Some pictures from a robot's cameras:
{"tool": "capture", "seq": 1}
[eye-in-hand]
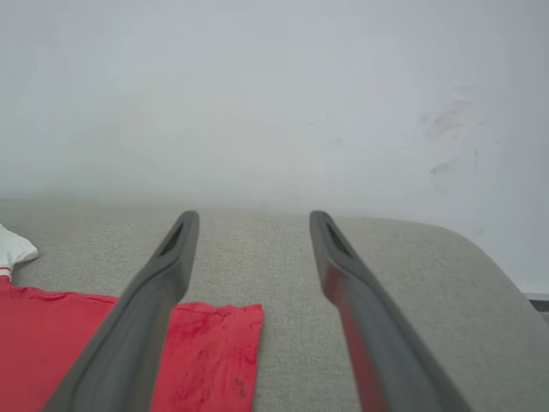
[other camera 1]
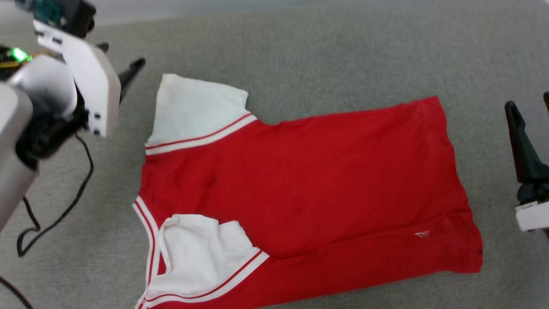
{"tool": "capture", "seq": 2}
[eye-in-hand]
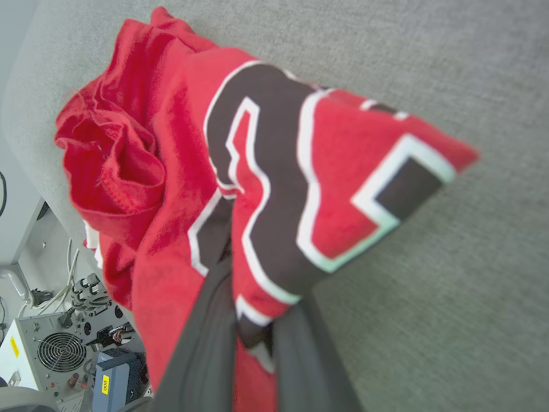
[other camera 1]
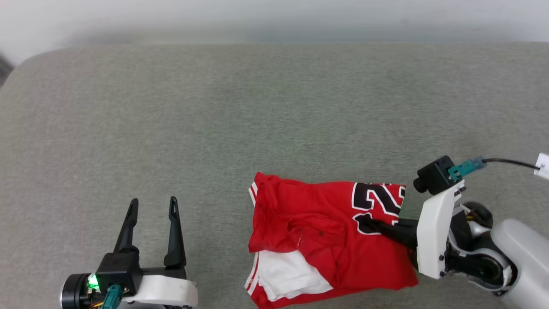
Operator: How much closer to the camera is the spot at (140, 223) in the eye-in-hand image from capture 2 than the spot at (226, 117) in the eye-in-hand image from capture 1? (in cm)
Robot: 39.7
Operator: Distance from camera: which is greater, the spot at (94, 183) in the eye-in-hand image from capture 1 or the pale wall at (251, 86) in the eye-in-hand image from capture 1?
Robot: spot at (94, 183) in the eye-in-hand image from capture 1
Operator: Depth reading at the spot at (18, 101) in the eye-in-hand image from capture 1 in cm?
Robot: 55.3
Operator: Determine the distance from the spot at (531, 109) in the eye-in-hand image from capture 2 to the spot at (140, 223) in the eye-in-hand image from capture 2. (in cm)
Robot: 17.7
